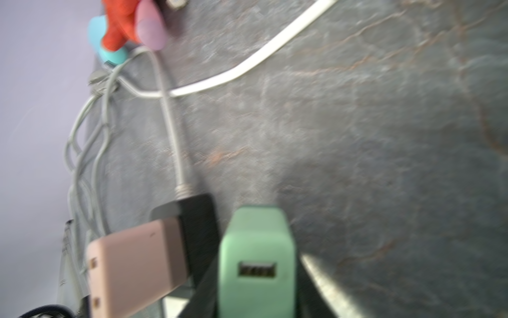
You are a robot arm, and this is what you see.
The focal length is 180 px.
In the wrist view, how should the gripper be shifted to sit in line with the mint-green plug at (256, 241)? right 1 mm, up 36 mm
